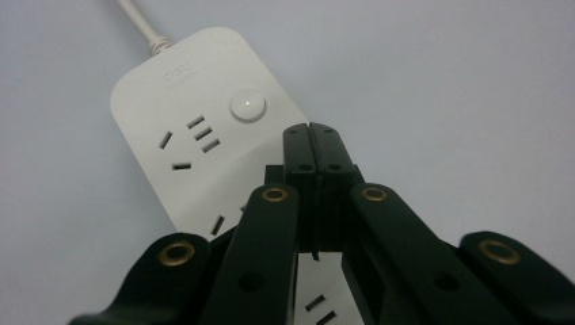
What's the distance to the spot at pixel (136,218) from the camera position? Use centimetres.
14.6 centimetres
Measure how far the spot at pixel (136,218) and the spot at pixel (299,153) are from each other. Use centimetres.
10.2 centimetres
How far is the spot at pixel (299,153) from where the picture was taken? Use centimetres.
9.1 centimetres
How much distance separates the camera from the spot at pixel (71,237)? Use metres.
0.145 metres
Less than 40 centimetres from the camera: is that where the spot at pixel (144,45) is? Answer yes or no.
Yes
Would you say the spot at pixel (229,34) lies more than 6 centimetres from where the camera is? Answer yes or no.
Yes
